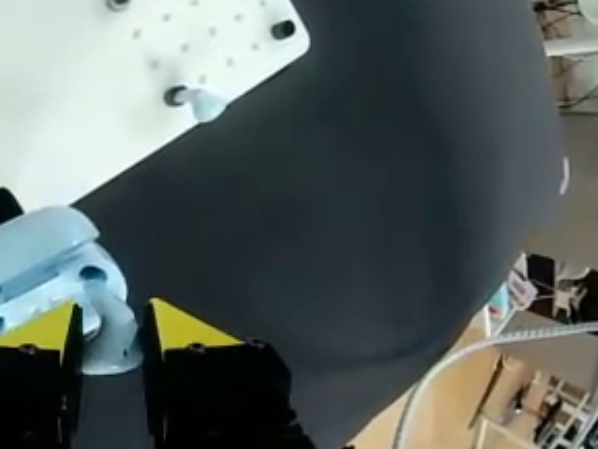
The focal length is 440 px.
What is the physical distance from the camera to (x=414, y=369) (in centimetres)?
41.6

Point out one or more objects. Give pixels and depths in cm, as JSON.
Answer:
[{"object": "light-blue earbud", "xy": [108, 336], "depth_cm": 10.5}, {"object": "white board", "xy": [121, 79], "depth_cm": 20.5}]

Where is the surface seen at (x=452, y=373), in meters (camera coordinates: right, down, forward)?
(0.647, 0.586, 1.603)

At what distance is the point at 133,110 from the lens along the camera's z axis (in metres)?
0.212

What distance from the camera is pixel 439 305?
16.17 inches

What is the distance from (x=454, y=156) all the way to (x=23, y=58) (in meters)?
0.345

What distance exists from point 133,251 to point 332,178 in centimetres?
14.1

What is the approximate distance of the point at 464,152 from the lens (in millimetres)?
386

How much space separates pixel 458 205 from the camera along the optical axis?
39.4cm

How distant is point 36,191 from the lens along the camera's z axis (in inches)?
7.59

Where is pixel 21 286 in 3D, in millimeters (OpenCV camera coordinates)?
(-76, 21, 106)

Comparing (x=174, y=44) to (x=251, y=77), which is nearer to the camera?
(x=174, y=44)

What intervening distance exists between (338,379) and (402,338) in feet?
0.240

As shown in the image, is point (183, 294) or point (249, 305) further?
point (249, 305)

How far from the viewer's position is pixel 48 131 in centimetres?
18.9

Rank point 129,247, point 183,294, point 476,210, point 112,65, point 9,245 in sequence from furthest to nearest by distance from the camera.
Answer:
point 476,210, point 183,294, point 129,247, point 112,65, point 9,245

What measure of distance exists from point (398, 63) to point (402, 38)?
2.1 centimetres

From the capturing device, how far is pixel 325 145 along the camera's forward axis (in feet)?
0.959
